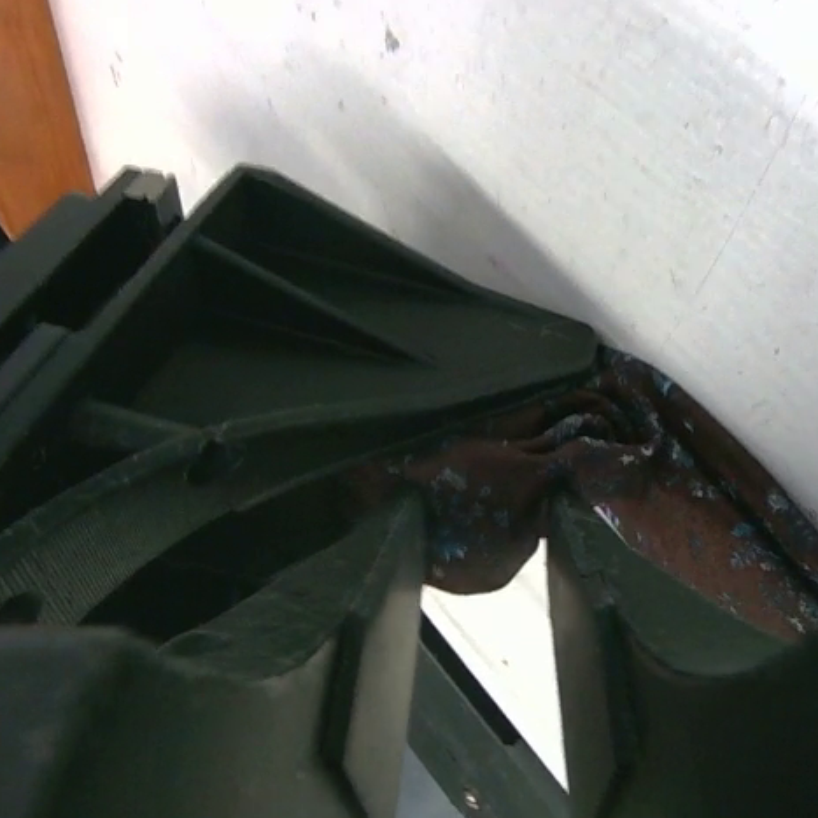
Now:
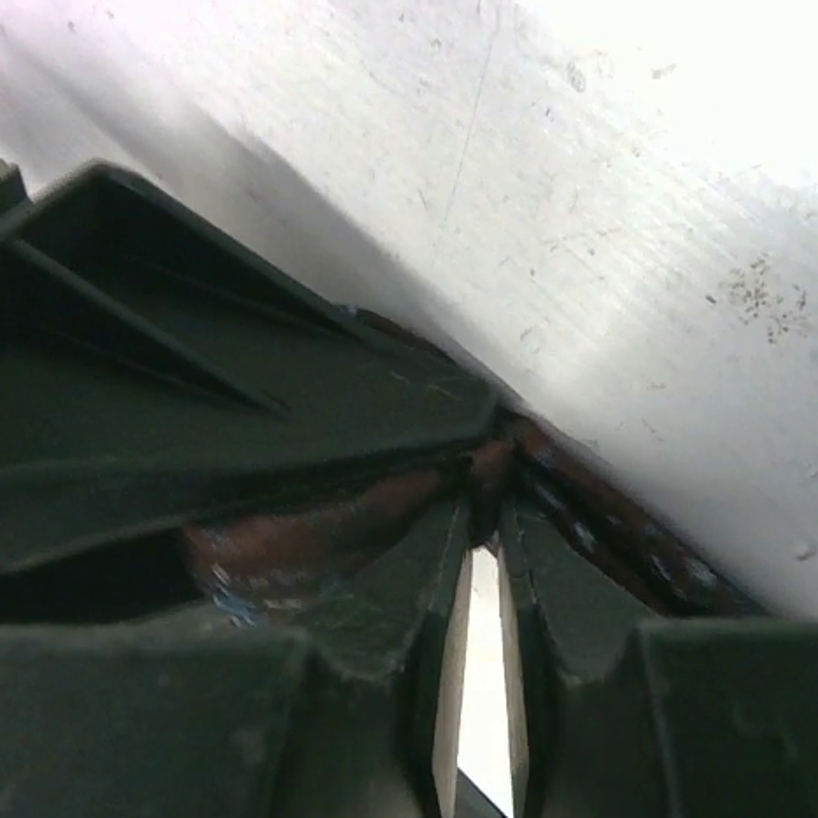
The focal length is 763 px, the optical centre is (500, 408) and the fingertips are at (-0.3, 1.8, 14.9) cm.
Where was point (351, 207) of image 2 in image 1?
[593, 277]
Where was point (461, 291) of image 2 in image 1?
[697, 362]
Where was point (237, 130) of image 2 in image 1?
[488, 203]
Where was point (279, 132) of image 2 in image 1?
[534, 209]
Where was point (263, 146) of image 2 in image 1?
[513, 218]
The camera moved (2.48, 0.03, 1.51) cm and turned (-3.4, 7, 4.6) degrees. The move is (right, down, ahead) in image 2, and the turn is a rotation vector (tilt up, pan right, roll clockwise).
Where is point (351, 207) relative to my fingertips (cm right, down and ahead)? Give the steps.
In image 1: (593, 277)
Lens distortion: small
Without the rotation = (593, 277) rotated by (3.4, -7, -4.6) degrees = (487, 228)
Parallax in x = 487 - 351 = 136 px
Pixels from centre = 487 - 500 = -13 px
Depth = (focal length · move right - pixels from centre · move ahead) / parallax = (763 · 2.48 - (-13) · 1.51) / 136 = (1892.24 - (-19.63)) / 136 = 1911.87 / 136 = 14.1 cm
Right of the camera = (x - centre x) · depth / focal length = (351 - 500) · 14.1 / 763 = -2.8 cm
Down from the camera = (y - centre y) · depth / focal length = (207 - 408) · 14.1 / 763 = -3.7 cm
Offset = (right, down, depth) - fingertips = (-2.8, -3.7, 14.1) - (-0.3, 1.8, 14.9) = (-2.5, -5.5, -0.8) cm
Between the fingers? no
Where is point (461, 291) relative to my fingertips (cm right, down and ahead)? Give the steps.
In image 1: (697, 362)
Lens distortion: small
Without the rotation = (697, 362) rotated by (3.4, -7, -4.6) degrees = (595, 306)
Parallax in x = 595 - 461 = 134 px
Pixels from centre = 595 - 500 = 95 px
Depth = (focal length · move right - pixels from centre · move ahead) / parallax = (763 · 2.48 - 95 · 1.51) / 134 = (1892.24 - 143.45) / 134 = 1748.79 / 134 = 13.1 cm
Right of the camera = (x - centre x) · depth / focal length = (461 - 500) · 13.1 / 763 = -0.7 cm
Down from the camera = (y - centre y) · depth / focal length = (291 - 408) · 13.1 / 763 = -2.0 cm
Offset = (right, down, depth) - fingertips = (-0.7, -2.0, 13.1) - (-0.3, 1.8, 14.9) = (-0.4, -3.8, -1.8) cm
Between the fingers? no
